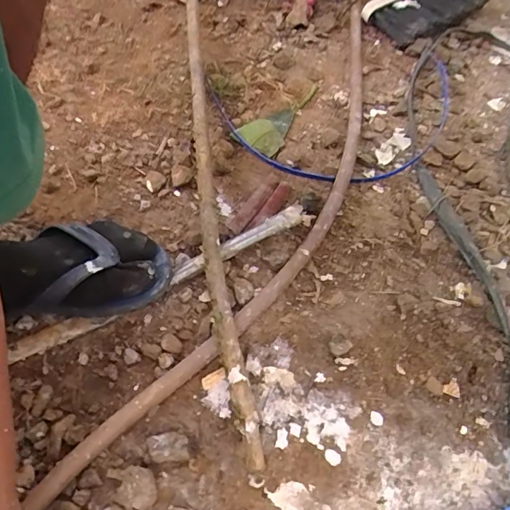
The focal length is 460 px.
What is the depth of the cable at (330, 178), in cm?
64.4
